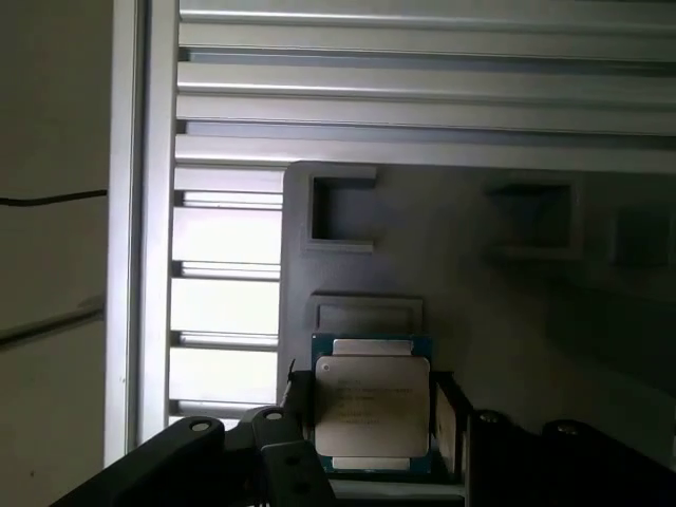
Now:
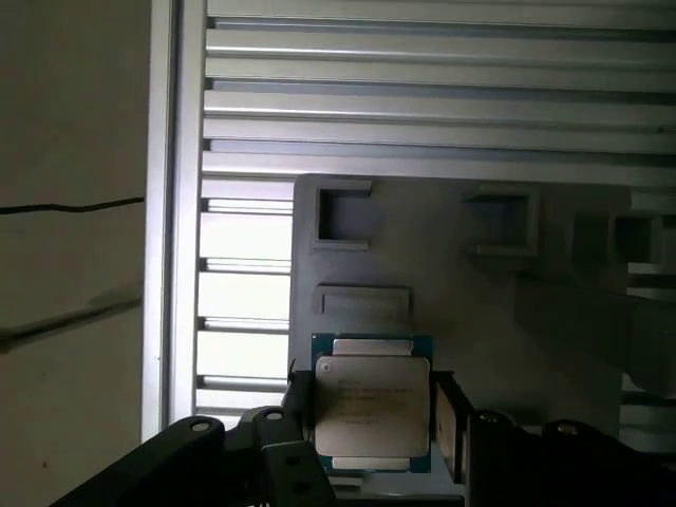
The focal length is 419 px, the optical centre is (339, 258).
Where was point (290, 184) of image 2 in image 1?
[280, 173]
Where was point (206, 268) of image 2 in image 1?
[181, 273]
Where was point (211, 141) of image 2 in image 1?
[187, 122]
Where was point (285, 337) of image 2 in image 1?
[273, 354]
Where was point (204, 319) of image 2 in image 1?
[179, 333]
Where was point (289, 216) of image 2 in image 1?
[279, 211]
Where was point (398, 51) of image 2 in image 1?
[410, 15]
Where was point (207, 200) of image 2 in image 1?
[182, 192]
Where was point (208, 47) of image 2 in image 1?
[182, 10]
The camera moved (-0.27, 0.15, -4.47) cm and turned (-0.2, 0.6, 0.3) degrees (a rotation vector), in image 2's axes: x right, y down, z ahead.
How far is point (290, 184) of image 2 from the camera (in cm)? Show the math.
Same point in image 1: (280, 173)
Lens distortion: small
Without the rotation = (280, 173) rotated by (0.2, -0.6, -0.3) degrees = (275, 172)
Disparity in x = 275 − 290 = -15 px
Pixels from centre = 275 − 339 = -64 px
Depth = (focal length × move right − pixels from centre × move ahead) / disparity = (419 × (-0.27) − (-64) × (-4.47)) / (-15) = (-113.13 − 286.08) / (-15) = -399.21 / (-15) = 26.6 cm
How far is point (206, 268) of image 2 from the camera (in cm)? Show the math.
Same point in image 1: (181, 273)
Lens distortion: small
Without the rotation = (181, 273) rotated by (0.2, -0.6, -0.3) degrees = (176, 272)
Disparity in x = 176 − 206 = -30 px
Pixels from centre = 176 − 339 = -163 px
Depth = (focal length × move right − pixels from centre × move ahead) / disparity = (419 × (-0.27) − (-163) × (-4.47)) / (-30) = (-113.13 − 728.61) / (-30) = -841.74 / (-30) = 28.1 cm
